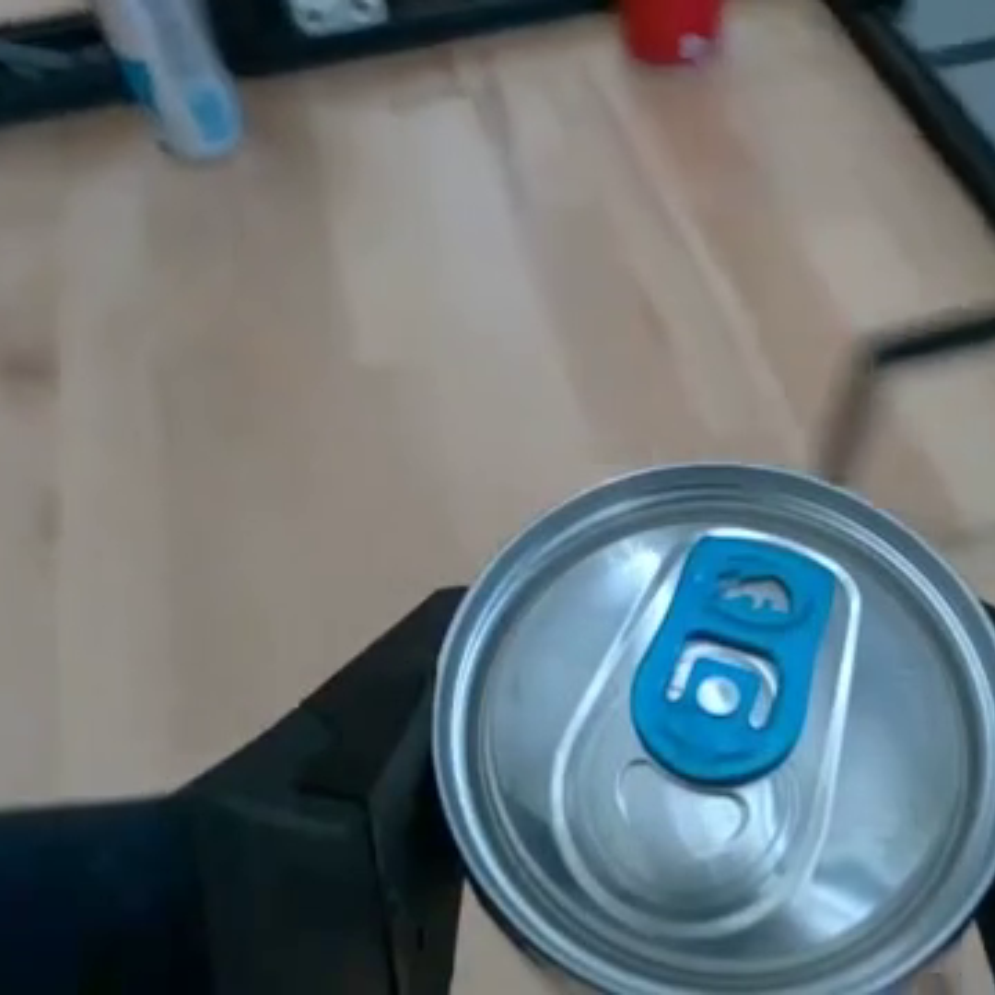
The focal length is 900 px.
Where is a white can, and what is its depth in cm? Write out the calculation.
Pixel: (181, 59)
Edges: (129, 91), (215, 52)
Size in the image = √((215 − 129)² + (91 − 52)²) = 94 px
Real size ≈ 5.0 cm
Depth = focal length × real size / size in the image = 900 × 5.0 / 94 = 47.9 cm
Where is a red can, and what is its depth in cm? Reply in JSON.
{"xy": [659, 51], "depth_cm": 52.6}
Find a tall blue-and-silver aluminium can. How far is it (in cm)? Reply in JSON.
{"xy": [728, 695], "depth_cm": 8.0}
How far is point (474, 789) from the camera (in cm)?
7.8
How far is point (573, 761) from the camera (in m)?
0.079
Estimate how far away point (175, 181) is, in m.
0.502
